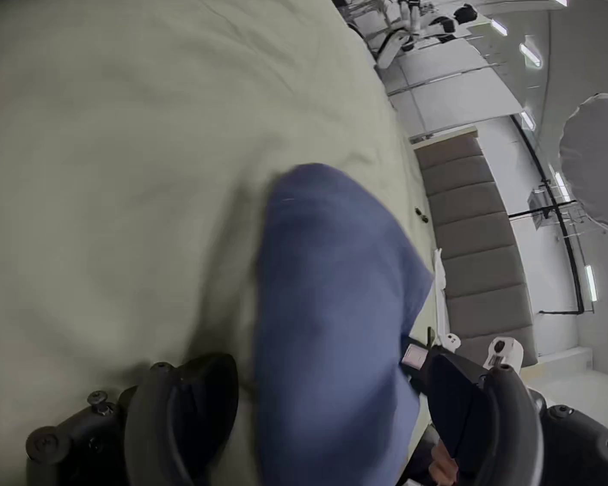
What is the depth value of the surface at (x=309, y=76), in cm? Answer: The surface at (x=309, y=76) sits about 20.6 cm away.
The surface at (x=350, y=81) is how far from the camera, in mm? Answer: About 350 mm.
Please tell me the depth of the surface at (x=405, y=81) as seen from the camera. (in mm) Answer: The surface at (x=405, y=81) sits about 2820 mm away.
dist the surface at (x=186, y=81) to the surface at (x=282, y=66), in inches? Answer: That's roughly 4.2 in.
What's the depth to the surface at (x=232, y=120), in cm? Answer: It's about 11.5 cm away.
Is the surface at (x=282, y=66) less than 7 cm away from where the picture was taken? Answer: No.
